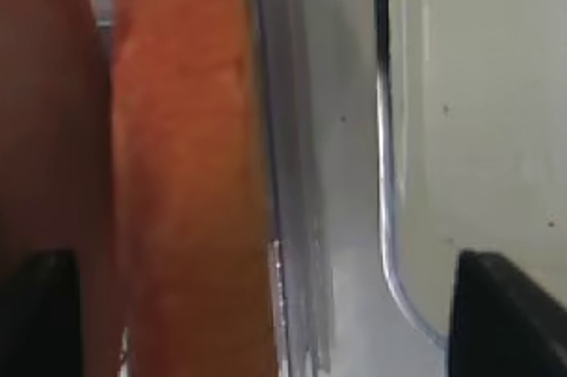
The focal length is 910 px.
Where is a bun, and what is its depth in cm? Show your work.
Pixel: (194, 233)
Edges: (117, 238), (267, 227)
Span in pixels = √((267 - 117)² + (238 - 227)²) = 150 px
Actual span ≈ 1.6 cm
Depth = focal length × actual span / span in pixels = 910 × 1.6 / 150 = 9.7 cm
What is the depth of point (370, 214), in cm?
19.7
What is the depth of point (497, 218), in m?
0.196
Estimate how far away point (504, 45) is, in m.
0.183
